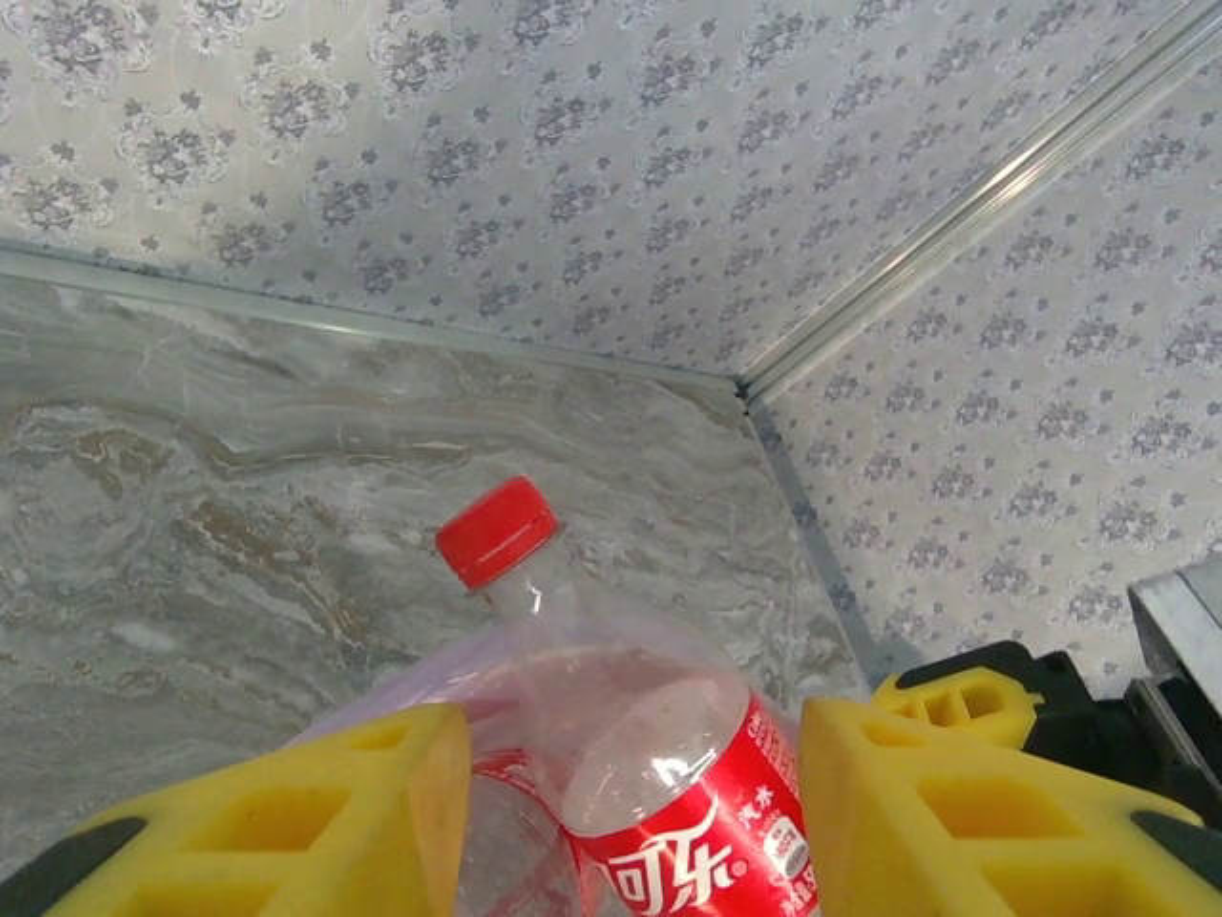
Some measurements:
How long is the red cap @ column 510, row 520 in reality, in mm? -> 29 mm.
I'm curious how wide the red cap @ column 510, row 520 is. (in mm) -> 18 mm.
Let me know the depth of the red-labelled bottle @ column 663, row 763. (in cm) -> 18.0 cm.
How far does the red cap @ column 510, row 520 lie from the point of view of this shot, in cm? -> 18.9 cm.
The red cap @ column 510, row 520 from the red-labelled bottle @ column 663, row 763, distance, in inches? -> 2.7 in.
